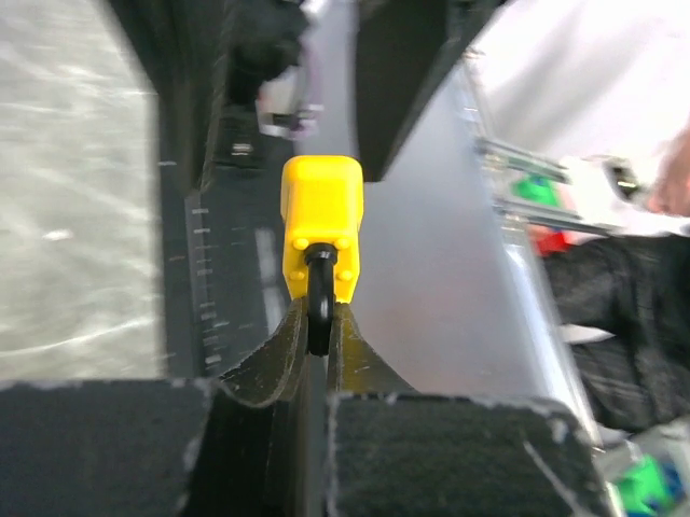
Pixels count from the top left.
Check if the spot at (521, 111) is closer to camera than the spot at (191, 208). (Y/N) -> N
Can you see whether the spot at (386, 15) or the spot at (479, 93) is farther from the camera? Reply in plain English. -> The spot at (479, 93), by depth.
which is nearer, the spot at (473, 77) or the spot at (69, 301)
Reply in plain English. -> It's the spot at (69, 301).
